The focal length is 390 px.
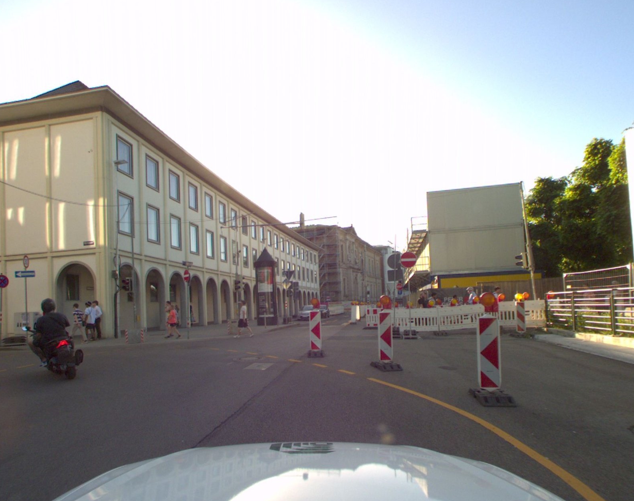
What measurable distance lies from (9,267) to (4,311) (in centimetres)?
225

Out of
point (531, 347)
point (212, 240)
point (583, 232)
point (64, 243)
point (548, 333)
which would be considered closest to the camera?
point (531, 347)

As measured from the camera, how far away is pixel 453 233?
89.9ft

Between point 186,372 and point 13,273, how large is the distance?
16.7 metres

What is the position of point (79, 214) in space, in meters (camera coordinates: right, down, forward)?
(-11.73, -1.70, 18.76)

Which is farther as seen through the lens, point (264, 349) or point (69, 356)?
point (264, 349)

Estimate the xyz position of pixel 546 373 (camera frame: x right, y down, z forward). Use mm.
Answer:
(4267, 2284, 7276)

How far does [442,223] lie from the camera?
1088 inches

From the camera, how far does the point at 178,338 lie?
17.3m

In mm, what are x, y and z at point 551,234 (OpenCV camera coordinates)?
(17603, -1011, 30598)

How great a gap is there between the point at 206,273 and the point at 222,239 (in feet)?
17.2

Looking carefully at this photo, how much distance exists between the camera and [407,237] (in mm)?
35208

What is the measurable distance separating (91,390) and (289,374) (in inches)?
143

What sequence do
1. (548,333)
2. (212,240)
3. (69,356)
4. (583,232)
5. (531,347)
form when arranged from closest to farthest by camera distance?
(69,356), (531,347), (548,333), (583,232), (212,240)

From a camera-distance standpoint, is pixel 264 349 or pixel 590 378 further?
pixel 264 349

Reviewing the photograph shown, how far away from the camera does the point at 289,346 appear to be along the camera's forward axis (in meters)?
12.2

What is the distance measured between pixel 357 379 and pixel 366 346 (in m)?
4.91

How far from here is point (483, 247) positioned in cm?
2692

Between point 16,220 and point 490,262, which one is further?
point 490,262

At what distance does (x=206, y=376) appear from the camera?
24.5 feet

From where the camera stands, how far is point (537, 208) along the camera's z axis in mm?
31951

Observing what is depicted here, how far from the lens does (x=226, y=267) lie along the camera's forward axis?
108ft

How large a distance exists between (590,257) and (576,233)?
3.06 meters
